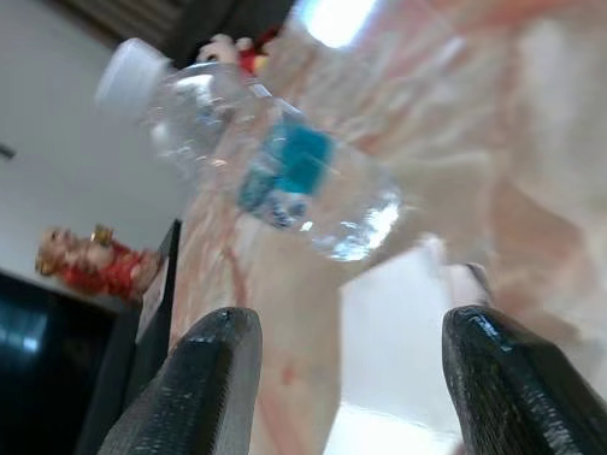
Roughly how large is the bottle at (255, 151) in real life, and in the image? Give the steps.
True size ≈ 14.0 cm
Edges: (113, 56), (384, 237)
Apparent size = √((384 - 113)² + (237 - 56)²) = 326 px
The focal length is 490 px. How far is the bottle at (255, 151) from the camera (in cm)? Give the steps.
Depth = focal length × true size / apparent size = 490 × 14.0 / 326 = 21.0 cm
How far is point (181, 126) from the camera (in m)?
0.20
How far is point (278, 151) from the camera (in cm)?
20.6
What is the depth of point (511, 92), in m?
0.21
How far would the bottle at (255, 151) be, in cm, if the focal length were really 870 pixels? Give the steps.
Depth = focal length × true size / apparent size = 870 × 14.0 / 326 = 37.4 cm
